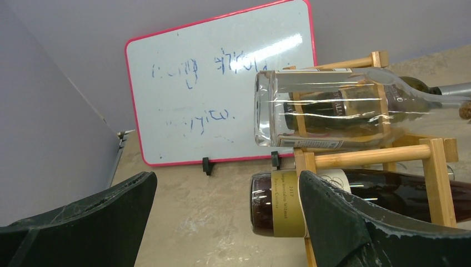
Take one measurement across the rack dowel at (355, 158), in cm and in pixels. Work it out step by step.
Actual span ≈ 9.3 cm
Opposite edges: (315, 163), (430, 151)
Apparent span = √((430 − 315)² + (163 − 151)²) = 116 px
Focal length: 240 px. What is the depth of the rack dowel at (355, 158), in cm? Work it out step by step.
Distance from the camera = focal length × actual span / apparent span = 240 × 9.3 / 116 = 19.2 cm
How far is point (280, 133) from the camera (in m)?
0.245
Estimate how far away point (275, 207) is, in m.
0.247
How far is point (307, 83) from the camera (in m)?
0.241
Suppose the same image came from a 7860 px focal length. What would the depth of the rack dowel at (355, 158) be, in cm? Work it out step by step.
Distance from the camera = focal length × actual span / apparent span = 7860 × 9.3 / 116 = 630.2 cm
